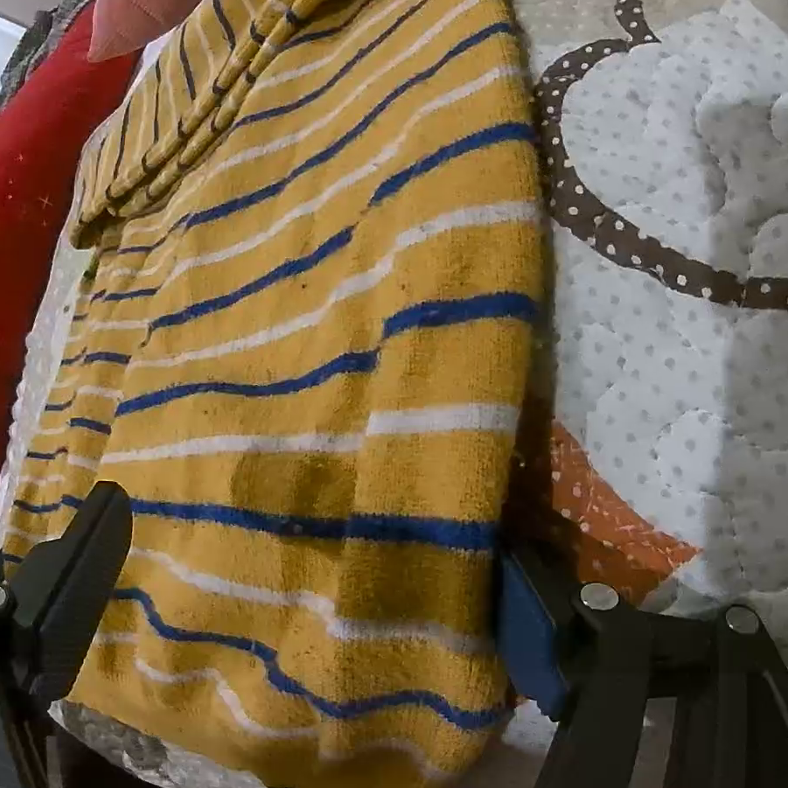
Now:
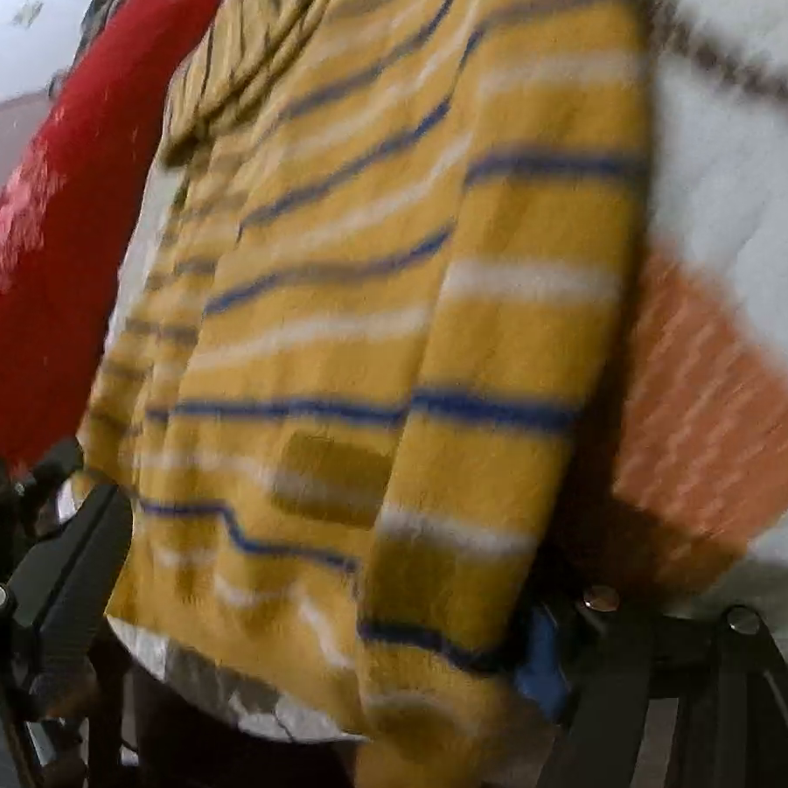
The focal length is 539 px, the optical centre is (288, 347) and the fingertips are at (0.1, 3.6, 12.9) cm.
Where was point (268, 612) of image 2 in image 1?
[187, 690]
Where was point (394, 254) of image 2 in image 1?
[294, 379]
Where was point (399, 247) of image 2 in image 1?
[297, 372]
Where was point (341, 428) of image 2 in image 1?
[248, 536]
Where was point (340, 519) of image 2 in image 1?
[248, 612]
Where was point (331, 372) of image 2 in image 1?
[238, 485]
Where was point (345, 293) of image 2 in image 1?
[248, 410]
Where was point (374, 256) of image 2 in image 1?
[275, 378]
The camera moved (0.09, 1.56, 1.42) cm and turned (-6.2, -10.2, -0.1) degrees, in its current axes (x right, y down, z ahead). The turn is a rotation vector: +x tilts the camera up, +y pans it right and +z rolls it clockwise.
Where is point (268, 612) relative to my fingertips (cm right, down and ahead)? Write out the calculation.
In image 1: (187, 690)
Lens distortion: too large to triangulate
Estimated depth ≈ 13.1 cm
Right of the camera ≈ -0.5 cm
Down from the camera ≈ 7.1 cm
Offset = (right, down, depth) - fingertips = (-0.5, 7.1, 13.1) - (0.1, 3.6, 12.9) = (-0.6, 3.5, 0.2) cm
Between the fingers? no
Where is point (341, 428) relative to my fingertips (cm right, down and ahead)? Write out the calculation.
In image 1: (248, 536)
Lens distortion: too large to triangulate
Estimated depth ≈ 11.9 cm
Right of the camera = (x - centre x) * depth / focal length = (341 - 288) * 11.9 / 539 = 1.2 cm
Down from the camera = (y - centre y) * depth / focal length = (428 - 347) * 11.9 / 539 = 1.8 cm
Offset = (right, down, depth) - fingertips = (1.2, 1.8, 11.9) - (0.1, 3.6, 12.9) = (1.1, -1.8, -1.0) cm
Between the fingers? no
